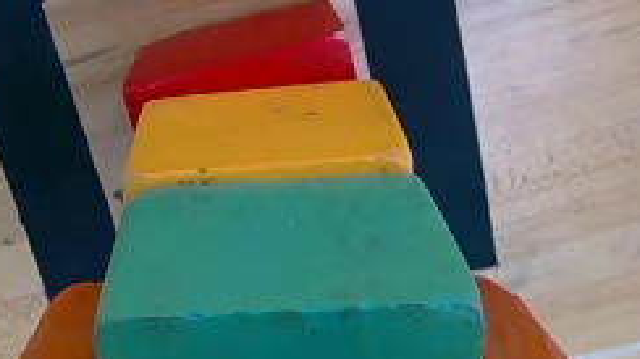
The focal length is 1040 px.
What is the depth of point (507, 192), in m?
0.226
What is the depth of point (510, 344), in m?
0.116
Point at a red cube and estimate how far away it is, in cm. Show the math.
Position in the image: (289, 43)
Endpoints: (127, 83), (345, 36)
Size in pixels = sqrt((345 - 127)**2 + (83 - 36)**2) = 223 px
Real size ~ 4.0 cm
Depth = focal length * real size / size in pixels = 1040 * 4.0 / 223 = 18.7 cm
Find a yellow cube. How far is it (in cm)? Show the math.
Position in the image: (337, 127)
Endpoints: (132, 150), (396, 123)
Size in pixels = sqrt((396 - 132)**2 + (150 - 123)**2) = 265 px
Real size ~ 3.9 cm
Depth = focal length * real size / size in pixels = 1040 * 3.9 / 265 = 15.3 cm
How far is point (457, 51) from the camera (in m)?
0.215
